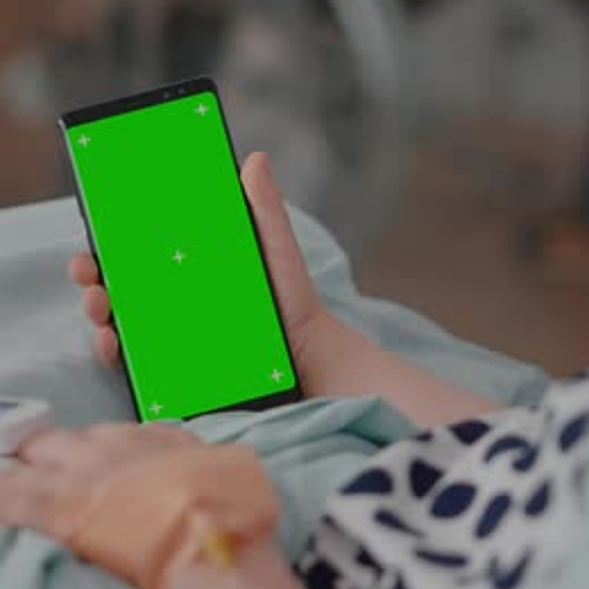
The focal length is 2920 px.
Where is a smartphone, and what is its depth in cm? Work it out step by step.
Pixel: (180, 252)
Edges: (130, 98), (225, 406)
Size in the image = sqrt((225 - 130)**2 + (406 - 98)**2) = 322 px
Physical size ~ 15.5 cm
Depth = focal length * physical size / size in the image = 2920 * 15.5 / 322 = 140.6 cm
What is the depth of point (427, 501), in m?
1.199
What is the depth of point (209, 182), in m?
1.408
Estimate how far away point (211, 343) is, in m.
1.400
